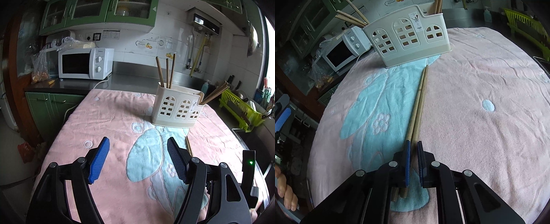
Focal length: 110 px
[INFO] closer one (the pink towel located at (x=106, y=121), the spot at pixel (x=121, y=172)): spot at pixel (x=121, y=172)
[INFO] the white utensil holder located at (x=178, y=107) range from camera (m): 0.34
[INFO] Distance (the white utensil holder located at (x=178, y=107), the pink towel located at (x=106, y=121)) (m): 0.25
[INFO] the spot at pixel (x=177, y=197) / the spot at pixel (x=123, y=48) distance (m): 1.14
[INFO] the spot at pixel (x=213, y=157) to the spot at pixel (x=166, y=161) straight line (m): 0.18
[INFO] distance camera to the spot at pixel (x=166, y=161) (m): 0.25
